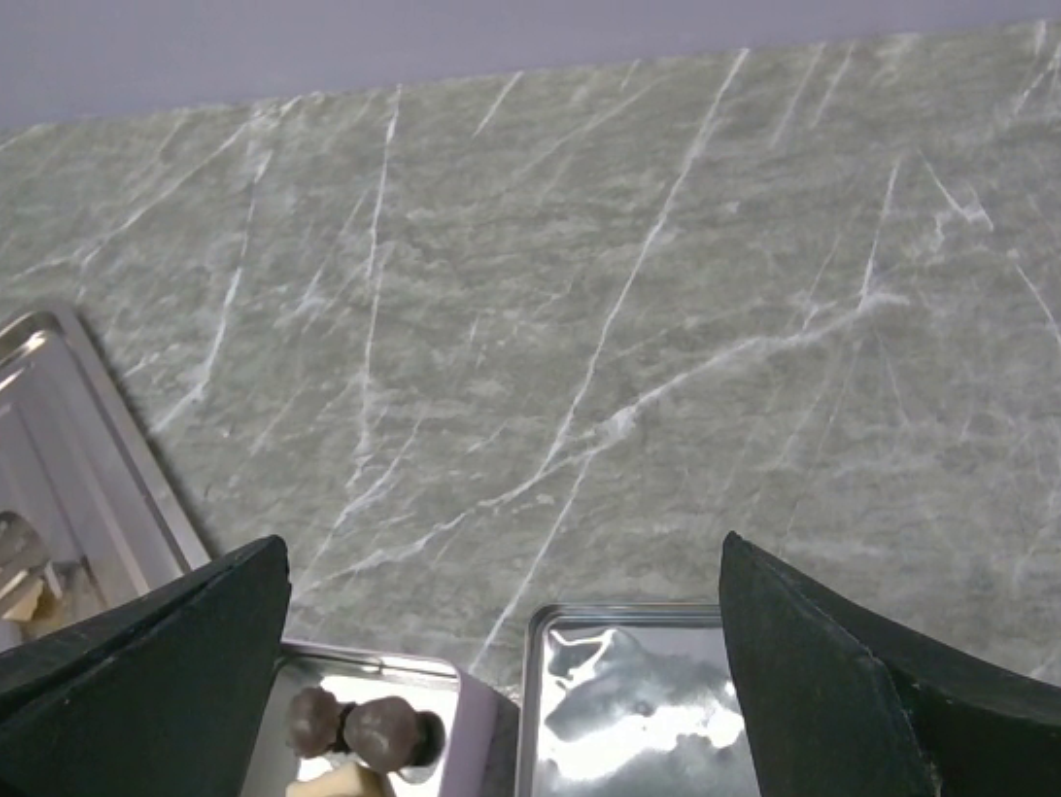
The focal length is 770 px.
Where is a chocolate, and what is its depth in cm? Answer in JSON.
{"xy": [313, 714], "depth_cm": 32.7}
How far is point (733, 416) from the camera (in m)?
0.367
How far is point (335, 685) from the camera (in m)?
0.355
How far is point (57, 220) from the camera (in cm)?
58.8
